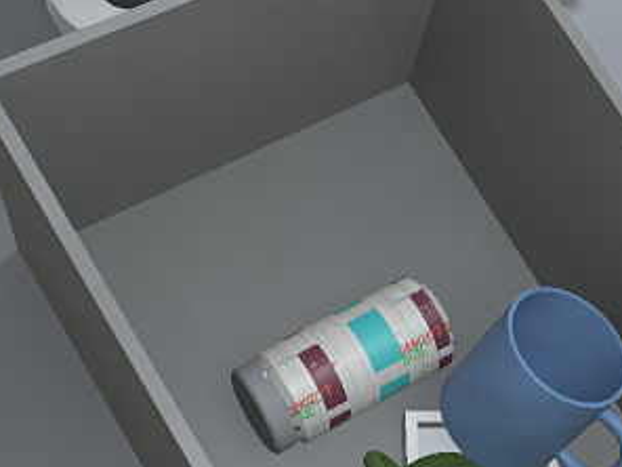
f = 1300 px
Is the point at <246, 165> nearer the camera than the point at <471, 451>, or is it the reverse? point at <471, 451>
Is the point at <345, 213> nearer the camera than the mug at <528, 413>, or is it the reverse? mug at <528, 413>
Distance of the mug at <528, 413> relative to the point at <345, 213>? In mm, please. Just the number. 232
Range to the point at <133, 278>? In mm, please. Just the number. 866
